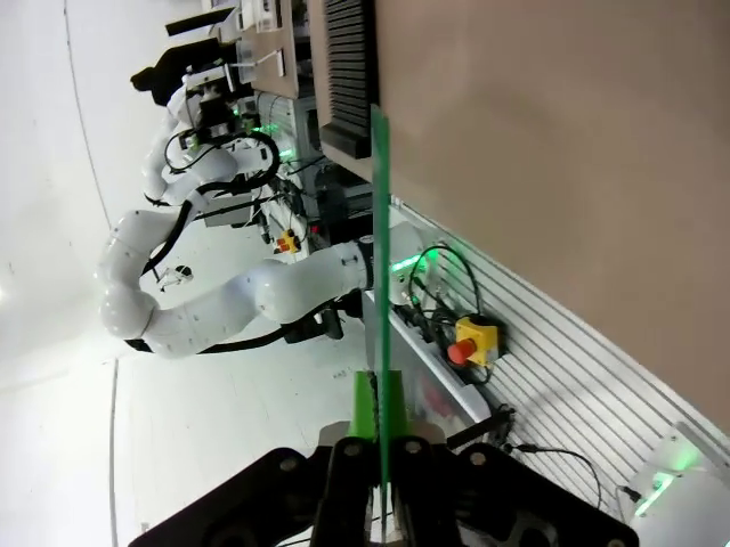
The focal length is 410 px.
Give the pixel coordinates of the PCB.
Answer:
[379, 261]

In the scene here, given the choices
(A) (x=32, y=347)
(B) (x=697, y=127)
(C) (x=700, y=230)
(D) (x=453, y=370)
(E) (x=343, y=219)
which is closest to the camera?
(B) (x=697, y=127)

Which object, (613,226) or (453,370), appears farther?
(453,370)

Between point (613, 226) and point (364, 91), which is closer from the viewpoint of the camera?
point (613, 226)

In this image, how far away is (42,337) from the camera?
149.87 inches

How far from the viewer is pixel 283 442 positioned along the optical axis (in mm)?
2942

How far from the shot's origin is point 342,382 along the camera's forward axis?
346.4 centimetres

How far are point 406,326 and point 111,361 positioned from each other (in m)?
3.756

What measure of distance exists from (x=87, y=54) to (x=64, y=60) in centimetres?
29.4

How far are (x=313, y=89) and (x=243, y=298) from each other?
3.796 ft

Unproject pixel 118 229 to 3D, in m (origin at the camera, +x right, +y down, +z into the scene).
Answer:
(-0.527, -0.113, 0.757)

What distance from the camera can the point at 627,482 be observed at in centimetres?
48.7

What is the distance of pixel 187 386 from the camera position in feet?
11.077

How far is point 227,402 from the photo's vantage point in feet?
10.686

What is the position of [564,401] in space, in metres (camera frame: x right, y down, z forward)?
(0.333, 0.201, 0.618)

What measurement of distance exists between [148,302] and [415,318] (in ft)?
2.054

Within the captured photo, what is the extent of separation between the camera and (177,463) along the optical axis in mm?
2716

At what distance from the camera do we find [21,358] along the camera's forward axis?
348.8 cm
